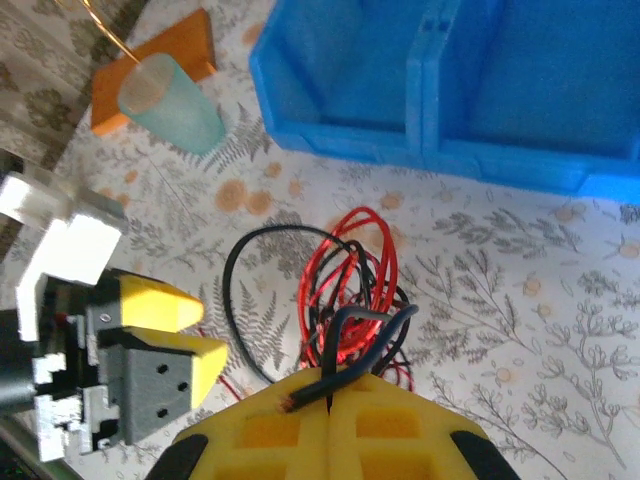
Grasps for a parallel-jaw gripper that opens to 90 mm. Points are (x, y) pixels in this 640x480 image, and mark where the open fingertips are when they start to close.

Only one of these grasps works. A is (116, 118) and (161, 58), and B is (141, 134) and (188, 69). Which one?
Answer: B

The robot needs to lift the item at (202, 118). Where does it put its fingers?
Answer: [[139, 133], [193, 69]]

